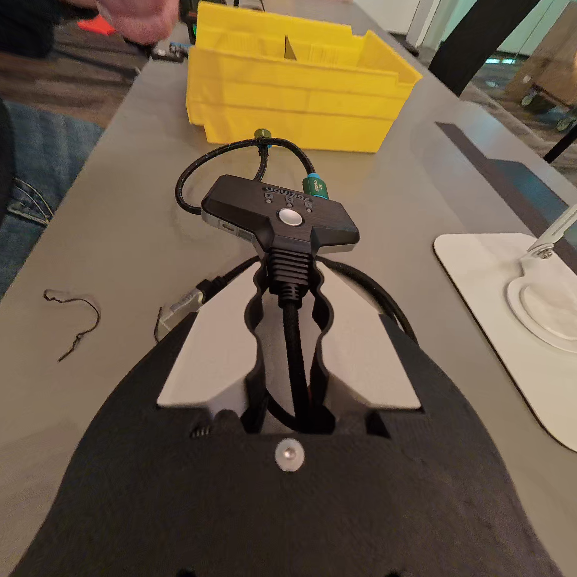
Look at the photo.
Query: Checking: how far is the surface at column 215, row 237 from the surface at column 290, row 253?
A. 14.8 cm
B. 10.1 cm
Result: A.
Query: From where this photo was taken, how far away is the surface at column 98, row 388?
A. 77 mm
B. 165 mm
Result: B.
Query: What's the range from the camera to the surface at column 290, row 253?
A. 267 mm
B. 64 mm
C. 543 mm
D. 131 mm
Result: D.
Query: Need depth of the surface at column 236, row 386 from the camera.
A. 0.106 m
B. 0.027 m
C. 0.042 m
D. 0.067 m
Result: D.
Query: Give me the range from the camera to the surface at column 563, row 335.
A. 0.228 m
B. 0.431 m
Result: A.
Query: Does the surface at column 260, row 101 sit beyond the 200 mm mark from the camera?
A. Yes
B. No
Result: A.
